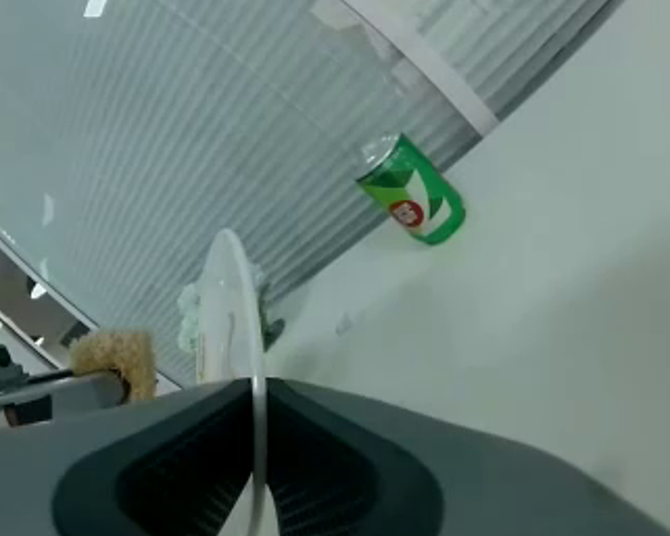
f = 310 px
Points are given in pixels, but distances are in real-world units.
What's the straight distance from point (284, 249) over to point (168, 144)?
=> approximately 0.282 metres
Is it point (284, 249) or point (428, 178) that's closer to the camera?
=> point (428, 178)
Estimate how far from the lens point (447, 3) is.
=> approximately 0.307 metres
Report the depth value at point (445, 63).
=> approximately 0.348 metres
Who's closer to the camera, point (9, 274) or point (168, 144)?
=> point (168, 144)
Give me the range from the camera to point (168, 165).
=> approximately 0.483 metres
